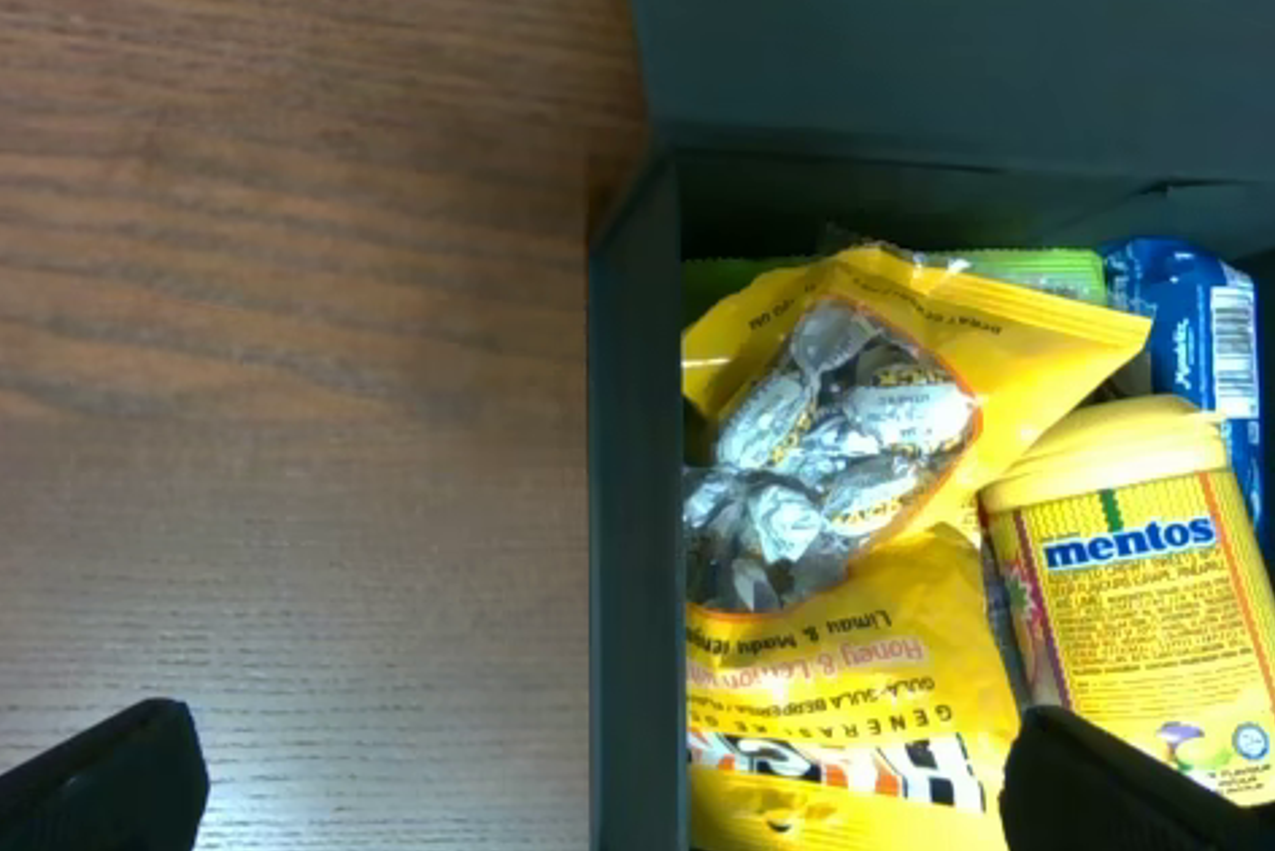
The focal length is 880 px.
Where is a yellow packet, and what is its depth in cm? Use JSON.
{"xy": [995, 349], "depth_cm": 18.5}
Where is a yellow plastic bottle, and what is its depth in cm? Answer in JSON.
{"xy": [1157, 647], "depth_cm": 19.4}
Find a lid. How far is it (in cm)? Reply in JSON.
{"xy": [1162, 66], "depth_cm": 21.0}
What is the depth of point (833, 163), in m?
0.187
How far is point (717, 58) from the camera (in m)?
0.187
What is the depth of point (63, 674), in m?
0.228
